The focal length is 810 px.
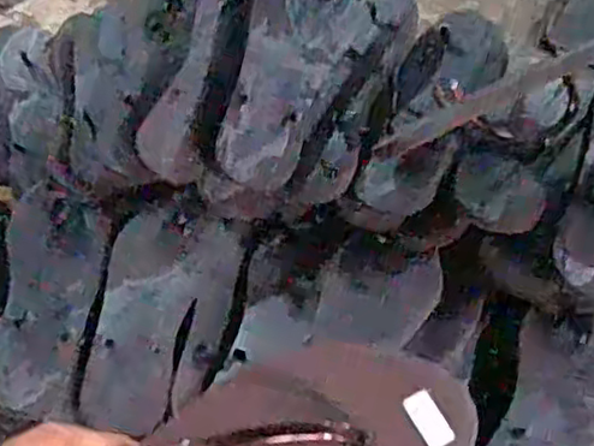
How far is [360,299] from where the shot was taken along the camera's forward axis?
2.270ft

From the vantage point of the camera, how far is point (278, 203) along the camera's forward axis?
0.718 meters

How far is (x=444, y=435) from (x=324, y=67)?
427 millimetres

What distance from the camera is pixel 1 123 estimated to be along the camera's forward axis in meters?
0.897

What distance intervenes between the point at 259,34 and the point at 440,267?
25.6 centimetres

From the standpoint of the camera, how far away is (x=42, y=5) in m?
1.101

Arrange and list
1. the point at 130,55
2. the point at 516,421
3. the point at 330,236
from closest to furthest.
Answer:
the point at 516,421 < the point at 330,236 < the point at 130,55

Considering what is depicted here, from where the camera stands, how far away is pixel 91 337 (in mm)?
696

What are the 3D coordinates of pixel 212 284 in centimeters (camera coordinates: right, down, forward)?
(-7.6, 5.5, 72.6)

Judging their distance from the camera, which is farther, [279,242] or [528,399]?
[279,242]

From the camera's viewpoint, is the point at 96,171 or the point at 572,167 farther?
the point at 96,171

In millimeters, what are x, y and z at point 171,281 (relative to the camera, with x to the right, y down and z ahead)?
(-114, 53, 729)

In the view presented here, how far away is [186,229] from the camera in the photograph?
0.749m

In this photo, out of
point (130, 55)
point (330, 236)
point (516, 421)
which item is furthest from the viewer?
point (130, 55)

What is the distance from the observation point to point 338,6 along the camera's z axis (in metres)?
0.721

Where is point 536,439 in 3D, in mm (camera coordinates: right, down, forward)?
(182, 164, 615)

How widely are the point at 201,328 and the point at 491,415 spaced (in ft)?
0.833

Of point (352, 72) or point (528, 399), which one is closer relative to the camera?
point (528, 399)

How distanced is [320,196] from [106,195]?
0.211m

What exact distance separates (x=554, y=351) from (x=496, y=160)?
0.521 feet

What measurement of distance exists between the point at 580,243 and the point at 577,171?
58mm

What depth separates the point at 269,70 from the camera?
0.703 meters

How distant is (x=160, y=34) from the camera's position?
2.550 ft
